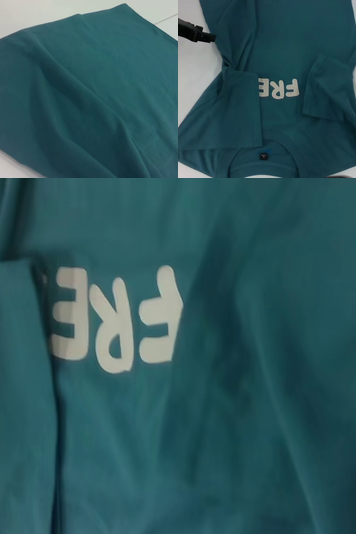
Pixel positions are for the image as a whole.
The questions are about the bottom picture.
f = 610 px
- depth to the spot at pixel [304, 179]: 24.9 centimeters.
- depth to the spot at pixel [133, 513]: 31.5 centimeters.
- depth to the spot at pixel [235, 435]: 26.4 centimeters.
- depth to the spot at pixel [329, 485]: 22.8 centimeters.
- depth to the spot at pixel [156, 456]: 28.4 centimeters.
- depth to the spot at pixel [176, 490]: 29.0 centimeters.
